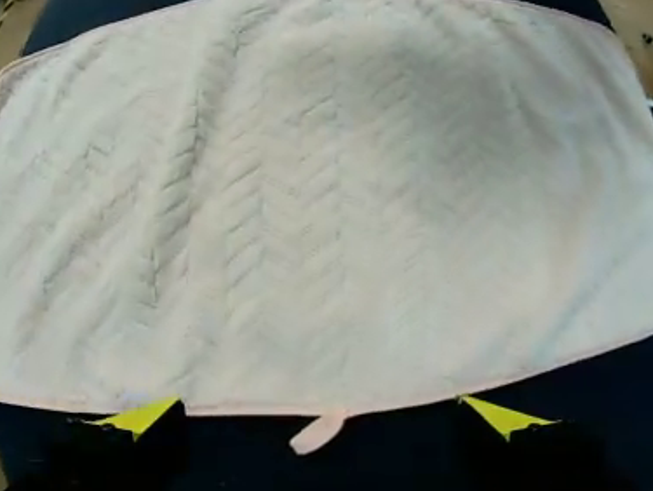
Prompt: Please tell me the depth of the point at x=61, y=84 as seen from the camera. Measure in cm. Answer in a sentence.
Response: The camera is 25 cm from the point at x=61, y=84.

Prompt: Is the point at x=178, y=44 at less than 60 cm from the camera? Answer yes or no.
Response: Yes

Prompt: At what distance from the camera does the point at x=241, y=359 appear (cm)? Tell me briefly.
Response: Estimated at 22 cm.

